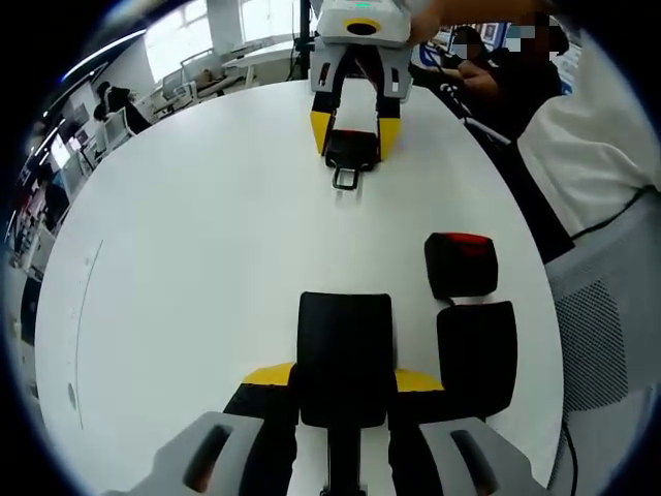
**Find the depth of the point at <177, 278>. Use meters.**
0.147

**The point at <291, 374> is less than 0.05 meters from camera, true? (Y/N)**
N

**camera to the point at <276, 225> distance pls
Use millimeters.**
172

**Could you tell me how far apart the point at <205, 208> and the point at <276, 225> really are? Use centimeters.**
8.4

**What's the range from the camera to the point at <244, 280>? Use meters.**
0.149

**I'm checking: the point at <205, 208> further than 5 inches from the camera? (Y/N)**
Y

